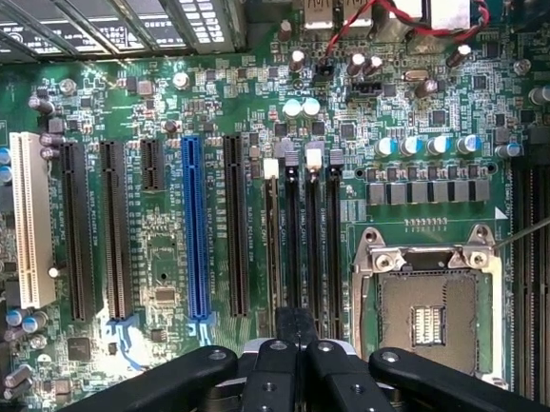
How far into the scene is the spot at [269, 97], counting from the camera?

The estimated depth of the spot at [269, 97] from the camera is 7.5 inches.

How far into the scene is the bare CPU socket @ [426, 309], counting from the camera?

The estimated depth of the bare CPU socket @ [426, 309] from the camera is 7.6 inches.

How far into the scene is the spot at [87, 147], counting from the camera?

The estimated depth of the spot at [87, 147] from the camera is 7.5 inches.

